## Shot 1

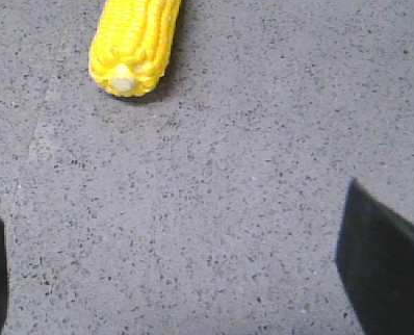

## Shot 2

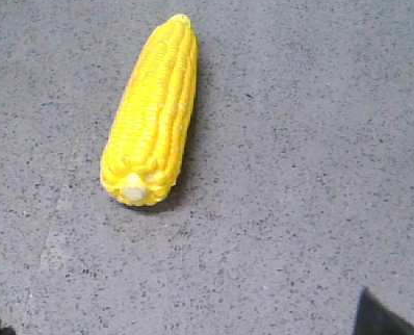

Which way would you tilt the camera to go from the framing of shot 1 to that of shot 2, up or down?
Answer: up
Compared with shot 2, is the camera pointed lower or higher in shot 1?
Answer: lower
